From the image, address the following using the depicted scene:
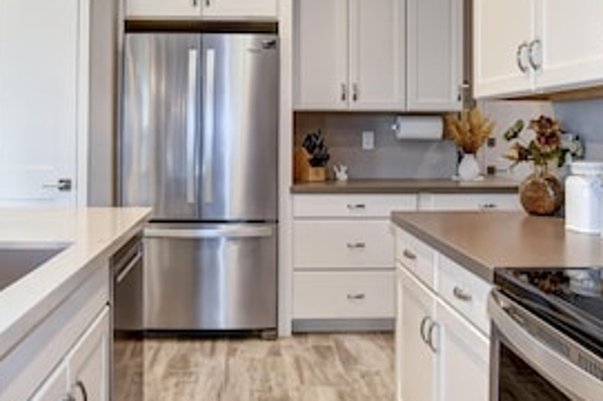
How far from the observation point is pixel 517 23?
2.11 metres

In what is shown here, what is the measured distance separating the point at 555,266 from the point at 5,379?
1164 millimetres

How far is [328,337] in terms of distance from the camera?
397 centimetres

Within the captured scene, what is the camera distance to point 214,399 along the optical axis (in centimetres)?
306

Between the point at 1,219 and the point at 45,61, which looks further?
the point at 45,61

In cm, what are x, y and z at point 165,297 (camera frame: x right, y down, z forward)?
(-77, 52, 379)

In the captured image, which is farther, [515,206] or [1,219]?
[515,206]

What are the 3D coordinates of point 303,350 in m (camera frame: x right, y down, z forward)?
(0.00, 0.79, 3.74)

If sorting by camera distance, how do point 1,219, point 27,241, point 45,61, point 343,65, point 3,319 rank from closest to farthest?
point 3,319 < point 27,241 < point 1,219 < point 45,61 < point 343,65

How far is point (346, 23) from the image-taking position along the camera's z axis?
4.06 meters

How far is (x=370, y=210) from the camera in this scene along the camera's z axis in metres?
3.90

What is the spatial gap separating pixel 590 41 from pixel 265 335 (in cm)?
271

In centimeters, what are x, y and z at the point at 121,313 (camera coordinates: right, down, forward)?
(-56, 34, 209)

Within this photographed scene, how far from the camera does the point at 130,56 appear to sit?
3578 mm

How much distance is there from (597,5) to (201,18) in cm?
256

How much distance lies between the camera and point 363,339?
12.9 ft

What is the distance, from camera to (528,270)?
59.9 inches

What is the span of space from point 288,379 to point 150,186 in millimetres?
1266

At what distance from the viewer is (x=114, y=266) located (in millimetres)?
1989

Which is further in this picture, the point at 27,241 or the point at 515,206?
the point at 515,206

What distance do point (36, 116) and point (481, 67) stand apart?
238 cm

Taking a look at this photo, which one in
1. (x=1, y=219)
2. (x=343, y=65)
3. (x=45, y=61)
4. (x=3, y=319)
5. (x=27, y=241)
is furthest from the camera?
(x=343, y=65)

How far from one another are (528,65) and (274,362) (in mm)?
2144
